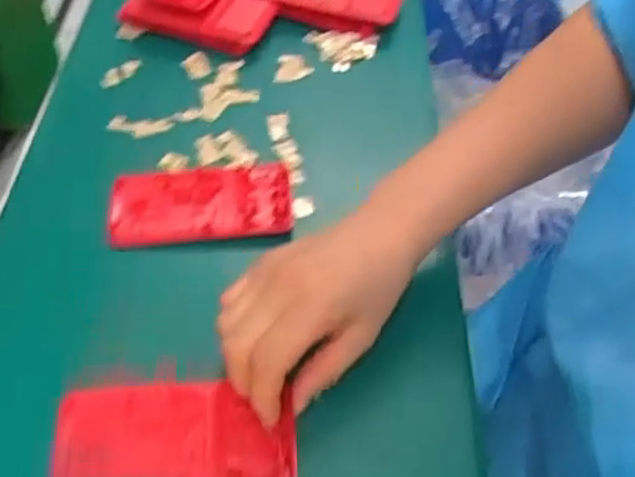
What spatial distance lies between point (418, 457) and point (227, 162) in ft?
0.784

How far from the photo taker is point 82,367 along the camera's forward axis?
0.768 meters

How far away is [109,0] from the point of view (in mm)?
702

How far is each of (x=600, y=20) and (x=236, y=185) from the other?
249 millimetres

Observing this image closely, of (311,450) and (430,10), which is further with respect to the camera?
(430,10)

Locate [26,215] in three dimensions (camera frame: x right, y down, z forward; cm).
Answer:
(-28.7, -2.2, 73.7)

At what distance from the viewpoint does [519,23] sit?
96.6 cm

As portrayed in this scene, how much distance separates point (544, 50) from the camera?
17.07 inches

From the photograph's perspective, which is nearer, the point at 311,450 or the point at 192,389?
the point at 192,389

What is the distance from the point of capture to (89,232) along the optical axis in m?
0.765

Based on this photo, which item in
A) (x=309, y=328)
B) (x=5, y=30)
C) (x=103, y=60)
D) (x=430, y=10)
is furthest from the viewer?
(x=430, y=10)

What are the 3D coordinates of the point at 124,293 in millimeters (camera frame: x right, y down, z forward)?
(-202, 58, 785)

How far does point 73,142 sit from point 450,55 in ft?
1.634

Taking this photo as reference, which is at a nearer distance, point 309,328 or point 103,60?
point 309,328

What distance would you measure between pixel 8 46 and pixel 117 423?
0.299 meters

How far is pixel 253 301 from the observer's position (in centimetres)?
39.1

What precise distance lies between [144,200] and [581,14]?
0.297 m

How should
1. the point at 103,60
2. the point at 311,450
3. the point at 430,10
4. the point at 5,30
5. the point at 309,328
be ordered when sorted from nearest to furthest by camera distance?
1. the point at 309,328
2. the point at 311,450
3. the point at 5,30
4. the point at 103,60
5. the point at 430,10

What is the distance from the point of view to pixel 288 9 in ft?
2.064

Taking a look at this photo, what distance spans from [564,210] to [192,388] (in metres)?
0.442

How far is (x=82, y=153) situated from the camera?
0.756m

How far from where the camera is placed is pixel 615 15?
1.320 feet

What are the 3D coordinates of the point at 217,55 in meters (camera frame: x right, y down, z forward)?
(-0.082, -0.149, 0.602)
